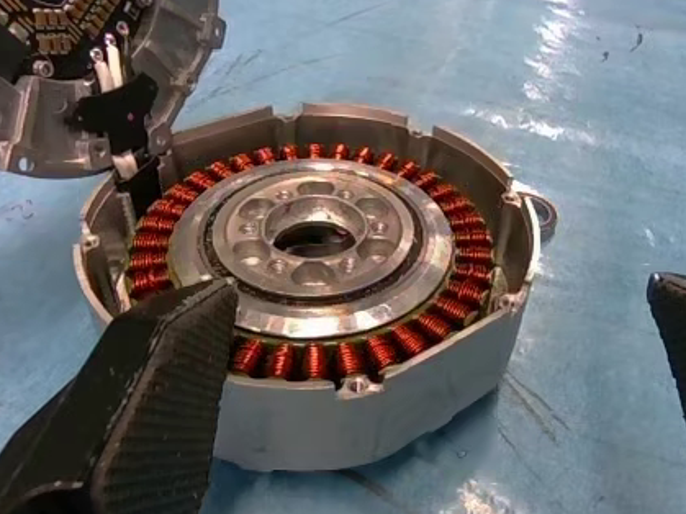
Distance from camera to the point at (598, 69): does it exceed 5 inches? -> Yes
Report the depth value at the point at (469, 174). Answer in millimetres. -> It's roughly 167 millimetres from the lens.
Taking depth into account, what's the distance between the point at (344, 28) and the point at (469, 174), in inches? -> approx 6.6 inches
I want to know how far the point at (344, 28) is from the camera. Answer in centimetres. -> Around 30.7 centimetres.
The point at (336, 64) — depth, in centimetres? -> That's 27.7 centimetres.
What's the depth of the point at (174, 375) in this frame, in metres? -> It's about 0.077 metres away.
